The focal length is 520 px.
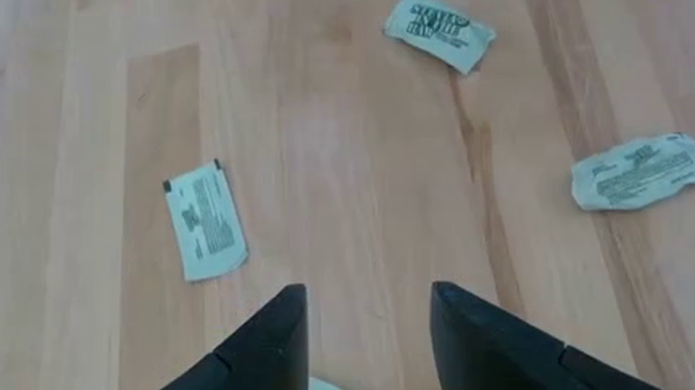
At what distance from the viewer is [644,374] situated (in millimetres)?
210

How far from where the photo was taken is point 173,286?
0.260m

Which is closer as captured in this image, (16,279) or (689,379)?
(689,379)

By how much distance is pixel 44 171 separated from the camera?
0.990 ft

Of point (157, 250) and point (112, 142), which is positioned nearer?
point (157, 250)

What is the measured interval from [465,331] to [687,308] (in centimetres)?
17.6

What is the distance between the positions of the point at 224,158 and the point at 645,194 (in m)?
0.203

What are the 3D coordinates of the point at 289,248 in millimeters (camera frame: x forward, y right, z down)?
(256, -29, 27)

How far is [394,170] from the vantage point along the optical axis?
261mm

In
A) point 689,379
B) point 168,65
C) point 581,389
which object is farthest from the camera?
point 168,65

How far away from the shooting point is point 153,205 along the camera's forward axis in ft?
0.916

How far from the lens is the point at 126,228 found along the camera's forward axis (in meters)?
0.277

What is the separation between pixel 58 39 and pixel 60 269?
0.532 ft

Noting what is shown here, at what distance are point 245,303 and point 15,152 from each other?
0.611ft

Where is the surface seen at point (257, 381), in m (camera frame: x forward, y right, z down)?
(0.065, -0.011, 0.023)

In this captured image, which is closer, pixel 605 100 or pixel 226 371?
pixel 226 371

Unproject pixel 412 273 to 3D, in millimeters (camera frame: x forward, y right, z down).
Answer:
(241, 29, 36)

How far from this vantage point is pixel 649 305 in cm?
21.9

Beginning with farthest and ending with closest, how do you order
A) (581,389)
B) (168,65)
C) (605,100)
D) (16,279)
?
(168,65)
(16,279)
(605,100)
(581,389)

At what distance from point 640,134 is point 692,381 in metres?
0.107

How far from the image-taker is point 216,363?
7.0 centimetres

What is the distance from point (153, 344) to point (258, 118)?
13.0 centimetres

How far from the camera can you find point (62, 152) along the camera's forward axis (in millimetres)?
304
